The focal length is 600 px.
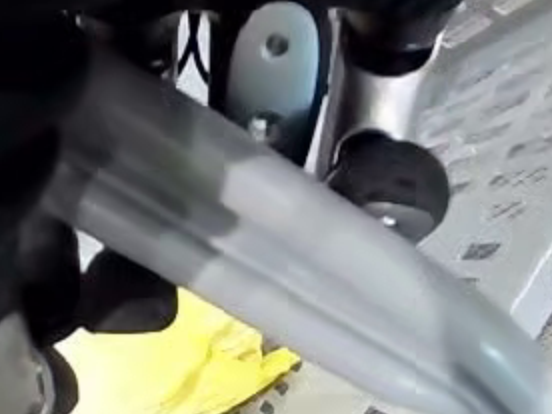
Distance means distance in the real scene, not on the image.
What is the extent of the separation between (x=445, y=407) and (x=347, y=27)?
0.064 metres

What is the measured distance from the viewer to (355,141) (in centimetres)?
12.3

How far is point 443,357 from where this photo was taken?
9.4cm

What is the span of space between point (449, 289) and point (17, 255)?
0.202 ft

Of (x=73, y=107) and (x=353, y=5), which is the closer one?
(x=73, y=107)

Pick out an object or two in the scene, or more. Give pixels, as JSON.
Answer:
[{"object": "yellow vegetable", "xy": [131, 385]}]

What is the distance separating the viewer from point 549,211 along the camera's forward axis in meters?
0.214

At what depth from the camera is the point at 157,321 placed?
4.35 inches

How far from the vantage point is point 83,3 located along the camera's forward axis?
56 mm

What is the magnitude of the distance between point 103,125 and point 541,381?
0.242ft

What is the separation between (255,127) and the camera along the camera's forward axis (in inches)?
4.04

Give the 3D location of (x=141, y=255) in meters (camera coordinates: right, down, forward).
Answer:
(-0.019, 0.007, 0.084)

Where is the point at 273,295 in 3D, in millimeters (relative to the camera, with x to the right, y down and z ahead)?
(0, 13, 87)

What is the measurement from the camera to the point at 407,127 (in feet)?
0.412

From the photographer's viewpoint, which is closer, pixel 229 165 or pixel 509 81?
pixel 229 165

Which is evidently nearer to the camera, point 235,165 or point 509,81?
point 235,165

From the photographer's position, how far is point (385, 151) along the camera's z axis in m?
0.118

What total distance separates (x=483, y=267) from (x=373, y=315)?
0.471ft
